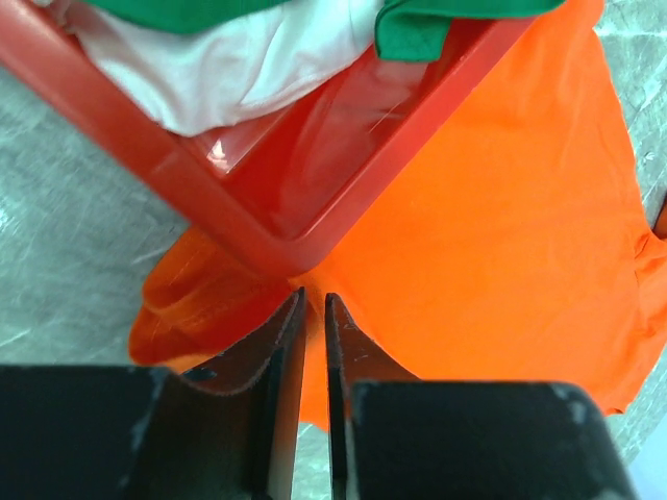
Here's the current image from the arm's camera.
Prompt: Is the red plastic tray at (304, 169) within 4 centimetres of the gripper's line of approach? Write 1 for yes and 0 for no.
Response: 1

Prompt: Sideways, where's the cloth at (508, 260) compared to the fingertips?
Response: right 14.4 centimetres

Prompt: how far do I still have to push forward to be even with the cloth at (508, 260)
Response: 12.1 centimetres

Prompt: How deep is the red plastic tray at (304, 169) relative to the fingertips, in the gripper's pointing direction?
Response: 4.7 centimetres

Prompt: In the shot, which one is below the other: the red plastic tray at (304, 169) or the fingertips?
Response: the fingertips

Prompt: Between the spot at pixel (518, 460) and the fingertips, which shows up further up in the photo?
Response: the fingertips

